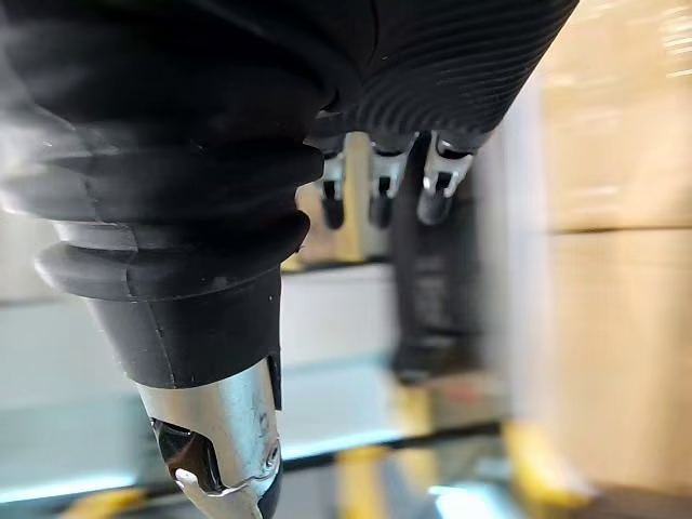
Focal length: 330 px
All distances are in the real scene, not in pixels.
[INFO] distance pixel column 157, row 74 to pixel column 332, row 61: 0.029 m
[INFO] point-to-point distance pixel column 382, row 63–pixel column 554, row 21: 0.035 m
[INFO] distant one of pixel column 265, row 420, pixel column 332, row 61: Pixel column 265, row 420
[INFO] line length pixel column 239, row 358 to pixel column 265, row 420: 0.021 m
[INFO] pixel column 157, row 74 vs pixel column 554, row 21 closest: Pixel column 157, row 74
[INFO] farther of pixel column 239, row 358 and pixel column 205, row 157: Pixel column 239, row 358
[INFO] pixel column 382, row 63 range from camera: 0.066 m
